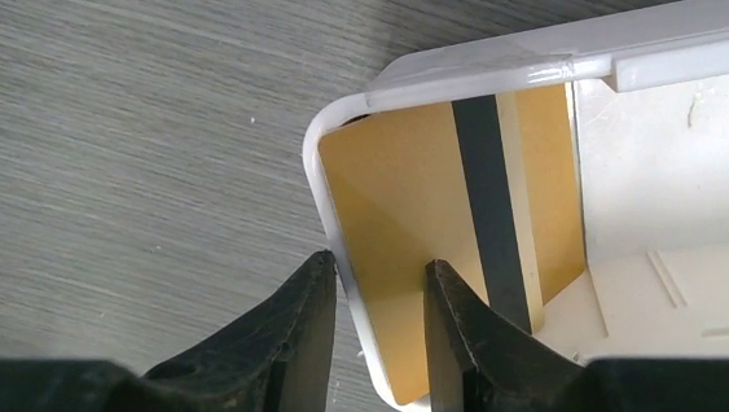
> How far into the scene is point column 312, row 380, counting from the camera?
9.8 centimetres
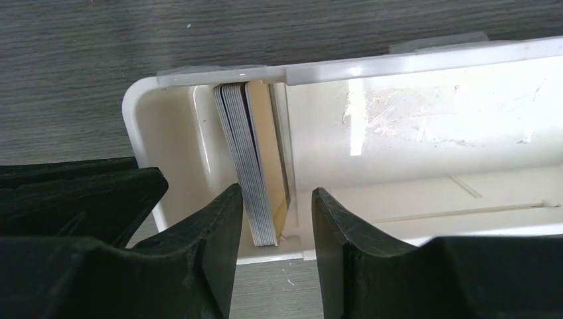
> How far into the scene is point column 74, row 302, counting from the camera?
3.1 centimetres
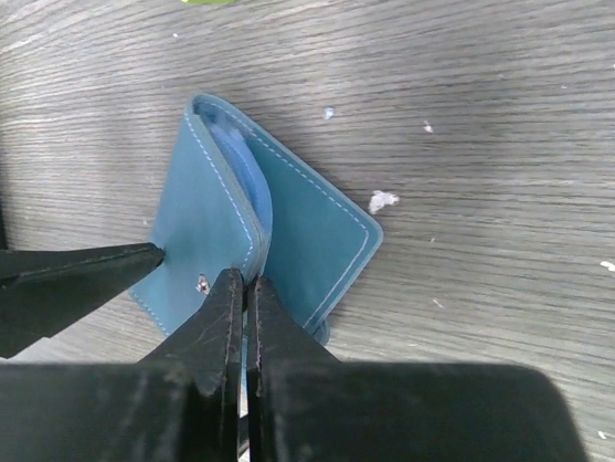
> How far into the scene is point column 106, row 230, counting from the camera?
23.5 centimetres
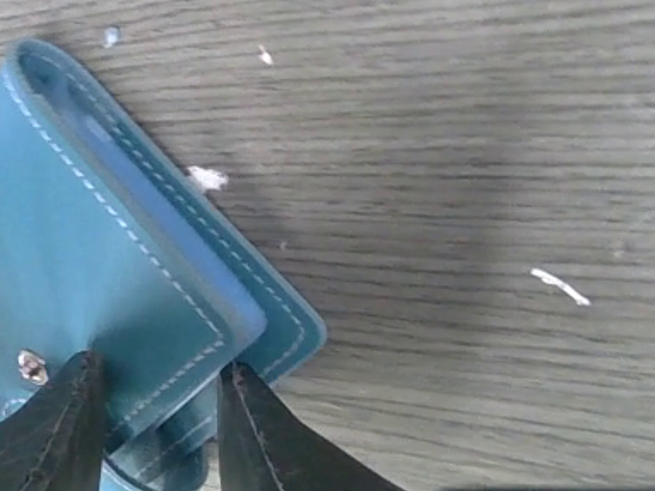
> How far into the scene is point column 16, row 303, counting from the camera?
14.7 centimetres
